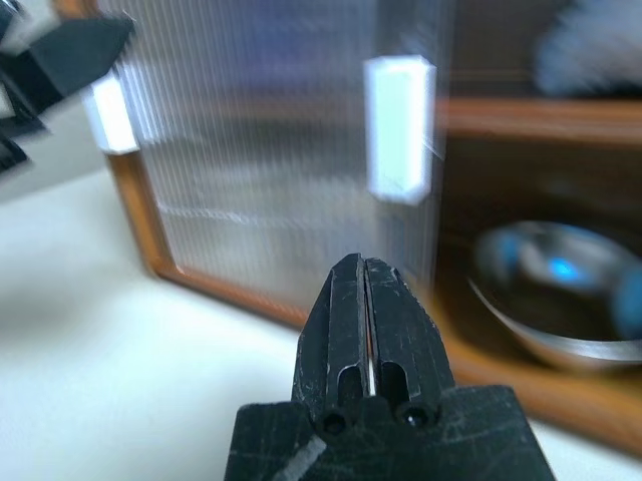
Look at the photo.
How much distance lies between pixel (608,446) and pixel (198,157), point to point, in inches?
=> 11.7 inches
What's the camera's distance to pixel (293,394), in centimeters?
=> 6.8 centimeters
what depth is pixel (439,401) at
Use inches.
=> 2.4 inches
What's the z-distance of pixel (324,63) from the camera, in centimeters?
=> 20.7 centimeters
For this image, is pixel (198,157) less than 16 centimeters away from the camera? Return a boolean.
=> False
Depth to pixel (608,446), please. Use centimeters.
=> 19.6 centimeters
